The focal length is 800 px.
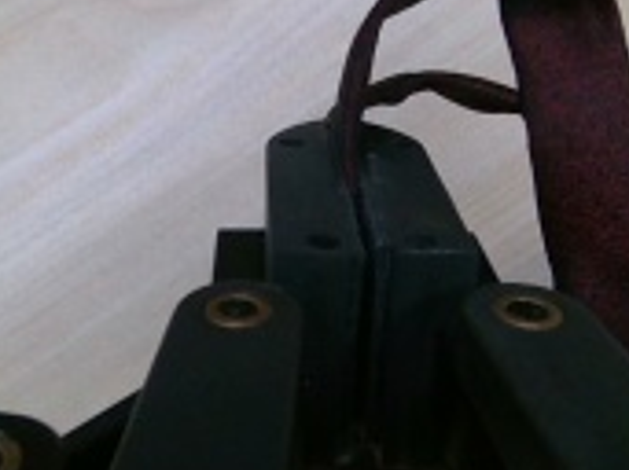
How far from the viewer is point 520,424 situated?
0.217ft

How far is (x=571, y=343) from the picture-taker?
0.074 metres

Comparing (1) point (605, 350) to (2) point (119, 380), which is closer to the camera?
(1) point (605, 350)

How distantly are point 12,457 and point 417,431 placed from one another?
0.044m

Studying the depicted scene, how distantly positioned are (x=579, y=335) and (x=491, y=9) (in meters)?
0.126

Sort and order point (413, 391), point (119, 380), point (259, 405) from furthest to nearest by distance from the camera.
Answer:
point (119, 380)
point (413, 391)
point (259, 405)

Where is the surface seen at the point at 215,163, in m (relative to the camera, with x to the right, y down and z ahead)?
(-0.023, -0.017, 0.182)

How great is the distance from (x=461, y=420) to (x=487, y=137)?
0.353 feet

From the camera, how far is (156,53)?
0.613 ft

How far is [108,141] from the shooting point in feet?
0.604

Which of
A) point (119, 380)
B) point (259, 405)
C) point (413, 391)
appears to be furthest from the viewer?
point (119, 380)

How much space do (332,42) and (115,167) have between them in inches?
2.29

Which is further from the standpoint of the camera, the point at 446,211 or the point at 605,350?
the point at 446,211

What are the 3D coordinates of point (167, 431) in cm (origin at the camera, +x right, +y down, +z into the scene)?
(-1.1, 1.5, 6.1)

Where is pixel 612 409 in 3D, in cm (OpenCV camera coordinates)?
(2.4, 1.4, 6.5)

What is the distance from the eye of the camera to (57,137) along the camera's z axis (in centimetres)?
18.5

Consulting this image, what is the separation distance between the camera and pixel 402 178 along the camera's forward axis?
4.10 inches

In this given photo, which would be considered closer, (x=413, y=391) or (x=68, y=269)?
(x=413, y=391)

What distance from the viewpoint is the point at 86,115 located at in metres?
0.185

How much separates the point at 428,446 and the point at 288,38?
120 mm

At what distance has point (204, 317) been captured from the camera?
0.249 feet

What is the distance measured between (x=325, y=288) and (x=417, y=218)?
15 millimetres

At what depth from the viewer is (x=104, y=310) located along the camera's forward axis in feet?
0.582
